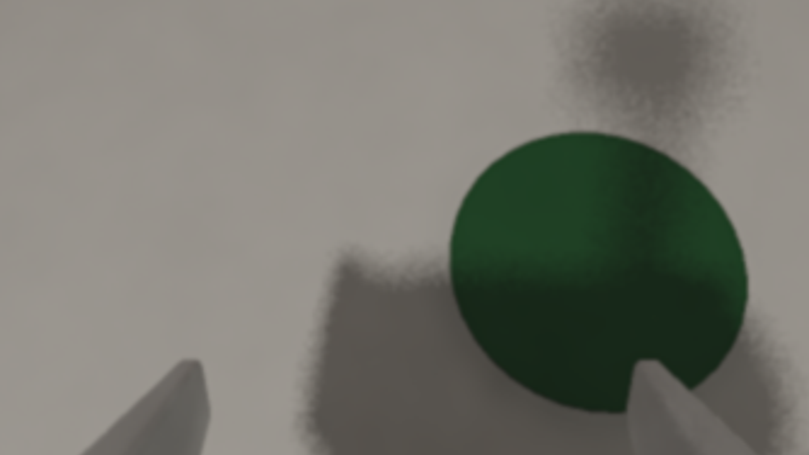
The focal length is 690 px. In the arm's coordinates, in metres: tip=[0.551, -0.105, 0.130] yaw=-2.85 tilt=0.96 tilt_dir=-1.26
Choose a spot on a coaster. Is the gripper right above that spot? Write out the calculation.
Coaster: at (597, 269)
Spot straight below the gripper: (427, 433)
Error right in the picture ≈ 0.058 m
Error up in the picture ≈ 0.051 m
Picture right, in the arm's axes = (cos(yaw), sin(yaw)) = (cos(-2.85), sin(-2.85)) = (-0.958, -0.287)
Picture up, in the arm's axes = (-sin(yaw), cos(yaw)) = (0.287, -0.958)
Move = error right × picture right + error up × picture up = 0.058 × (-0.958, -0.287) + 0.051 × (0.287, -0.958) = (-0.041, -0.066) m
Goal = tip + move = (0.551, -0.105) + (-0.041, -0.066) = (0.510, -0.171) m
Distance to move = √((-0.041)² + (-0.066)²) = 0.078 m
Lined up (within 0.02 m)? 0.078 ≥ 0.02, so no
